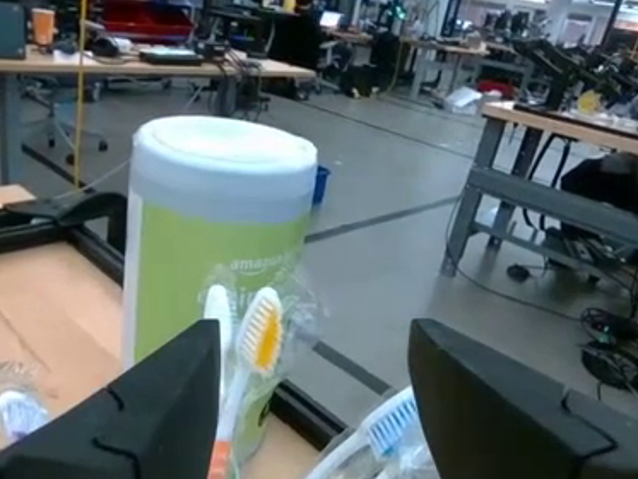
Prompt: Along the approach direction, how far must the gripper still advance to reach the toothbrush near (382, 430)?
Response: 7.8 cm or so.

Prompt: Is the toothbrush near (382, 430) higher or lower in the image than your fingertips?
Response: In the image, the toothbrush near (382, 430) appears lower than the fingertips.

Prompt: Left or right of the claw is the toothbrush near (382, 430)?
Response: The answer is right.

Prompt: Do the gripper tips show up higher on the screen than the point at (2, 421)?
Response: Yes.

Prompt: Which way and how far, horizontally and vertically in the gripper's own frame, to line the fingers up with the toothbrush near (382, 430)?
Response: Move the gripper 3.6 cm right and 8.6 cm down.

